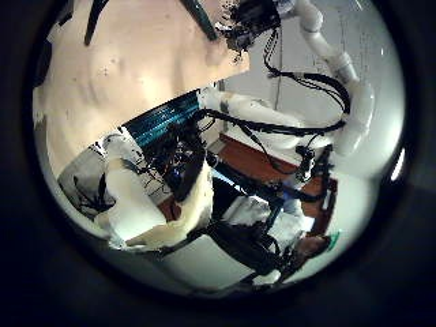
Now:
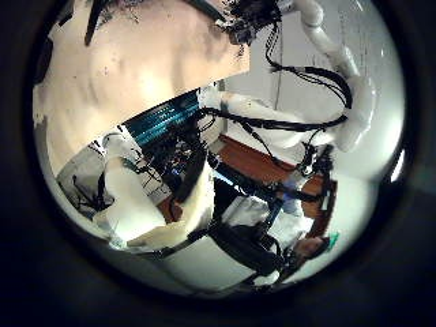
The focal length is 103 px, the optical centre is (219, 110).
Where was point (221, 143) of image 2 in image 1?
[221, 143]
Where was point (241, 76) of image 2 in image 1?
[241, 76]
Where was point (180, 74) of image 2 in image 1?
[180, 74]
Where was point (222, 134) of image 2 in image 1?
[223, 133]
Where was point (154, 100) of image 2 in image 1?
[154, 101]
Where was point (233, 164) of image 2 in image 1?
[233, 164]
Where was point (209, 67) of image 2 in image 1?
[208, 68]
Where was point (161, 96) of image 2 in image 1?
[161, 96]
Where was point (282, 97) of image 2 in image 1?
[282, 97]
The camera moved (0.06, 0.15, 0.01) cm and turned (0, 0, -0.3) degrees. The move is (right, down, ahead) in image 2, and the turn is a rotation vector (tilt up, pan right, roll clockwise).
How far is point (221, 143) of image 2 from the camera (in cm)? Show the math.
Same point in image 1: (221, 143)
Lens distortion: small
Corrected for the turn = (221, 143) rotated by (0, 0, 0.3) degrees = (221, 143)
Parallax in x = 221 − 221 = 0 px, too small to triangulate
Estimated depth ≈ 189.9 cm
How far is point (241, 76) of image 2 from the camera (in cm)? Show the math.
Same point in image 1: (241, 76)
Lens distortion: small
Corrected for the turn = (241, 76) rotated by (0, 0, 0.3) degrees = (241, 76)
Parallax in x = 241 − 241 = 0 px, too small to triangulate
Estimated depth ≈ 126.1 cm
